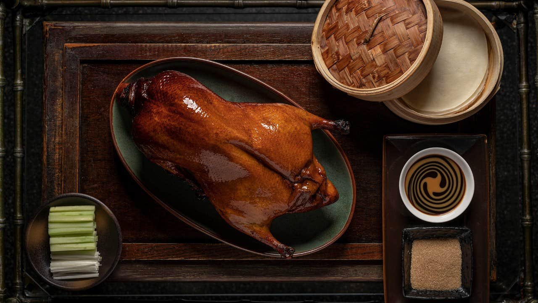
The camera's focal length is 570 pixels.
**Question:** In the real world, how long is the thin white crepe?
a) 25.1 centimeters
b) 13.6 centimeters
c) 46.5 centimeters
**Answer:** b

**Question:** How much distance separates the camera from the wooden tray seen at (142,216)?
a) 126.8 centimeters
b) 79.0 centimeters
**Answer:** b

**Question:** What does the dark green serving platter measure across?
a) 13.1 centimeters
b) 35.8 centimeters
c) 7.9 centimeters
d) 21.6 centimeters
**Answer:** d

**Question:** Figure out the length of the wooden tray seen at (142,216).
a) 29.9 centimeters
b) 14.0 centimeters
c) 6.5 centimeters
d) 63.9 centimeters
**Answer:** d

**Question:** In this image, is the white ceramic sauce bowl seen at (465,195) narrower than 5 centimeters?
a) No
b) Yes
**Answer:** a

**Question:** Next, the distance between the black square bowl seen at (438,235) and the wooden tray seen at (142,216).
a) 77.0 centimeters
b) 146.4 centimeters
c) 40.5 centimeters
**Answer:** c

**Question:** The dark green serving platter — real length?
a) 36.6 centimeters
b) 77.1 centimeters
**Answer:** a

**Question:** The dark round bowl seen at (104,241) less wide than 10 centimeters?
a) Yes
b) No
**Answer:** b

